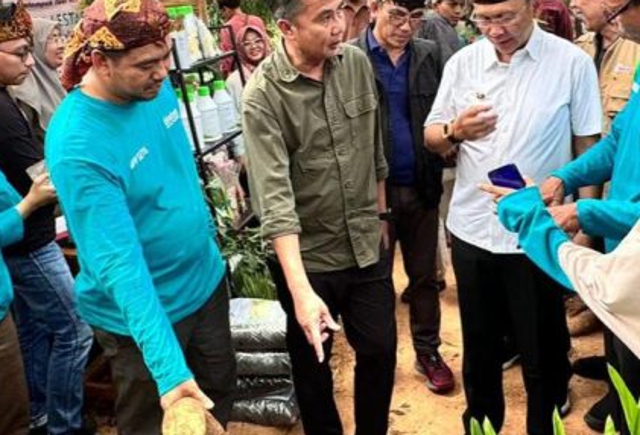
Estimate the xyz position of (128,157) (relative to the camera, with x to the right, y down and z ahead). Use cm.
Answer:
(-55, -17, 201)

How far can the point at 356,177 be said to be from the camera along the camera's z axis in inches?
104

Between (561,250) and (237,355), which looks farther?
(237,355)

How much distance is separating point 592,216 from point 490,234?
1.59 feet

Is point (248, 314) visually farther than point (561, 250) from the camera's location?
Yes

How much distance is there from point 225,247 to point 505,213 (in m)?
2.27

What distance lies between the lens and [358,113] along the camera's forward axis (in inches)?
104

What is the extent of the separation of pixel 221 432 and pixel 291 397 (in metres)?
1.77

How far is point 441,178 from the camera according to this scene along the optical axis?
372 cm

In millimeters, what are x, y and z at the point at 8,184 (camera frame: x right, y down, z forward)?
(-1302, -136, 2857)

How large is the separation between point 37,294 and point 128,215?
1.58 metres

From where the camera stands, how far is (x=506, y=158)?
2.67 m

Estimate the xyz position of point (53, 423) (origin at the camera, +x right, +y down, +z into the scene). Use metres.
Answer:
(-1.29, 1.00, 3.34)

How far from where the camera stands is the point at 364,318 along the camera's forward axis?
275 centimetres

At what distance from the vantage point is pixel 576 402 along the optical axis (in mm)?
3549

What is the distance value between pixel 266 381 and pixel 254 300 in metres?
0.44

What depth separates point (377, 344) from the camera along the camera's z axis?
2.76m

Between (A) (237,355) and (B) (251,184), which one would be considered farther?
(A) (237,355)

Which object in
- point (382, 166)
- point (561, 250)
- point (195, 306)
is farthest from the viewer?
point (382, 166)

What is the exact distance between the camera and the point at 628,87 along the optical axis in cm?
362

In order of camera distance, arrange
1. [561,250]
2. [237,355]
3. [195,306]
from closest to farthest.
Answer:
[561,250] < [195,306] < [237,355]

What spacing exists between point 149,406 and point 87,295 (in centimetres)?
41

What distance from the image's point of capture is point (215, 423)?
1.72 m
